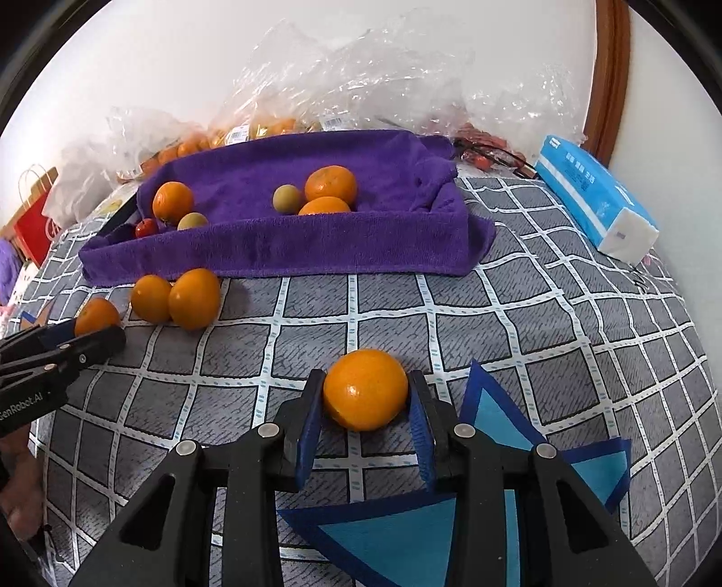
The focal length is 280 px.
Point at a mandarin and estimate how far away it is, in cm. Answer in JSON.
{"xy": [367, 384], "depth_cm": 9.9}
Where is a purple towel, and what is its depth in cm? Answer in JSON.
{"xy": [412, 221], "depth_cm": 15.2}
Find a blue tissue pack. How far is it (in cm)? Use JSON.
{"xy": [575, 178], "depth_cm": 20.1}
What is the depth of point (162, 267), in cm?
15.9
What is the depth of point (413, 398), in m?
0.102
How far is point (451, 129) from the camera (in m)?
0.295
